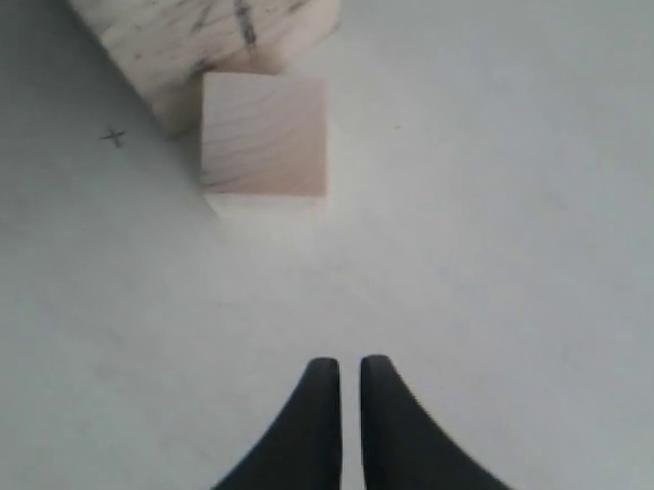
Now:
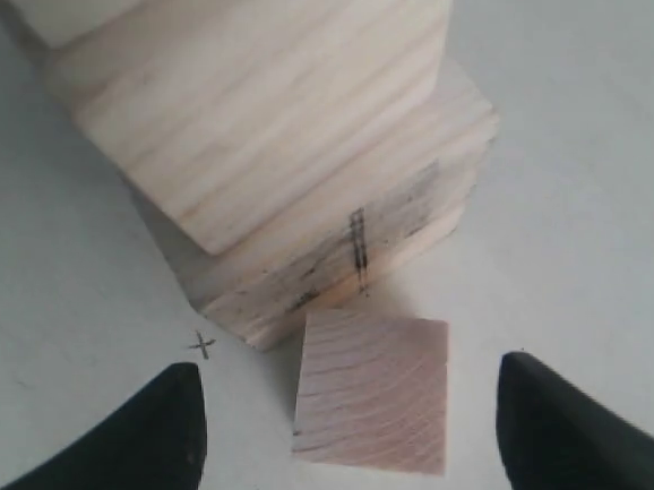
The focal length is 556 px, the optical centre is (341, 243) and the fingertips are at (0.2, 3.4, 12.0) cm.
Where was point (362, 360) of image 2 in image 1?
[256, 113]
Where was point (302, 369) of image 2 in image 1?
[205, 122]
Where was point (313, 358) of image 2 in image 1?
[214, 113]
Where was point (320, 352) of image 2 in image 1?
[219, 108]
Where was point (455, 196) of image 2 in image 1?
out of view
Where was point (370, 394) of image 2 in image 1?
[264, 140]
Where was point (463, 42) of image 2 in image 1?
out of view
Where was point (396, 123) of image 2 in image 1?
out of view
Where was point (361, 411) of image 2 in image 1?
[257, 153]
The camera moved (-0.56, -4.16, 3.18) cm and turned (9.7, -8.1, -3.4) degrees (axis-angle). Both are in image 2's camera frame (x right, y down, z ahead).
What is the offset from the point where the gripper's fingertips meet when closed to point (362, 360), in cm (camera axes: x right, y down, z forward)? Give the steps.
In image 1: (256, 113)
Lens distortion: small
With the camera's turn undone = (256, 113) rotated by (-9.7, 8.1, 3.4) degrees = (341, 208)
Disparity in y = 208 - 360 = -152 px
Pixels from centre = 208 - 243 = -35 px
Depth = (focal length × move down - pixels from centre × move ahead) / disparity = (556 × (-4.16) - (-35) × 3.18) / (-152) = (-2312.96 - (-111.3)) / (-152) = -2201.66 / (-152) = 14.5 cm
Right of the camera = (x - centre x) × depth / focal length = (362 - 341) × 14.5 / 556 = 0.5 cm
Down from the camera = (y - centre y) × depth / focal length = (360 - 243) × 14.5 / 556 = 3.1 cm
From the fingertips = (right, down, depth) - fingertips = (0.5, 3.1, 14.5) - (0.2, 3.4, 12.0) = (0.3, -0.3, 2.5) cm
Would the fingertips close on that exact spot? no
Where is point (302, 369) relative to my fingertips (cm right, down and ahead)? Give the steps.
In image 1: (205, 122)
Lens distortion: small
With the camera's turn undone = (205, 122) rotated by (-9.7, 8.1, 3.4) degrees = (293, 215)
Disparity in y = 215 - 369 = -154 px
Pixels from centre = 215 - 243 = -28 px
Depth = (focal length × move down - pixels from centre × move ahead) / disparity = (556 × (-4.16) - (-28) × 3.18) / (-154) = (-2312.96 - (-89.04)) / (-154) = -2223.92 / (-154) = 14.4 cm
Right of the camera = (x - centre x) × depth / focal length = (302 - 341) × 14.4 / 556 = -1.0 cm
Down from the camera = (y - centre y) × depth / focal length = (369 - 243) × 14.4 / 556 = 3.3 cm
From the fingertips = (right, down, depth) - fingertips = (-1.0, 3.3, 14.4) - (0.2, 3.4, 12.0) = (-1.2, -0.1, 2.4) cm
Would the fingertips close on that exact spot? no
